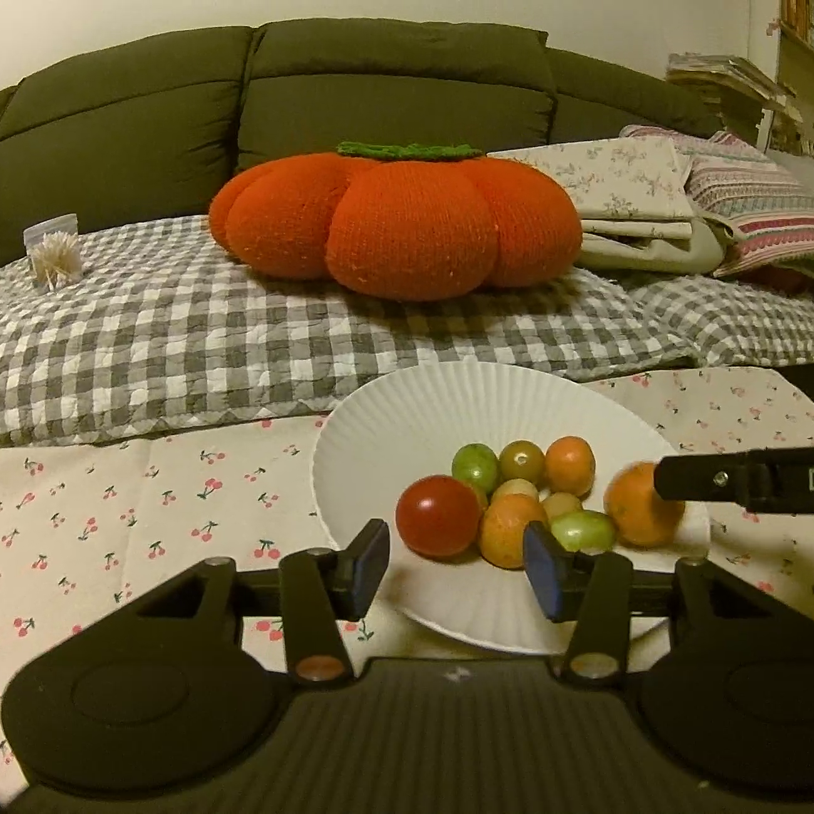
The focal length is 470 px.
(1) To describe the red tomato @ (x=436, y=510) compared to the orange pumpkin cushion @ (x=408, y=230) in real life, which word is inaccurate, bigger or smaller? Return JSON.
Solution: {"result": "bigger"}
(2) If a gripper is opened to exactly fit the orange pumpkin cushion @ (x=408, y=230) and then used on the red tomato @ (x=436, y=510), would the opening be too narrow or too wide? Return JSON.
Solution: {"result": "too wide"}
